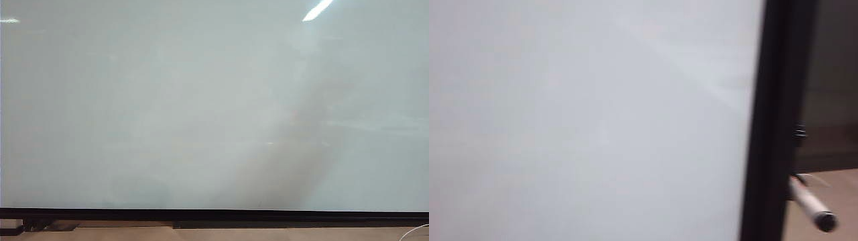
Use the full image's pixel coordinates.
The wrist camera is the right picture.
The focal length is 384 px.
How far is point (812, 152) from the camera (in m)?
2.439
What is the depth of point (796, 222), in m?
1.880
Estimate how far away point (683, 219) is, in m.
0.353
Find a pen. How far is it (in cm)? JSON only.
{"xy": [811, 205], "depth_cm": 31.9}
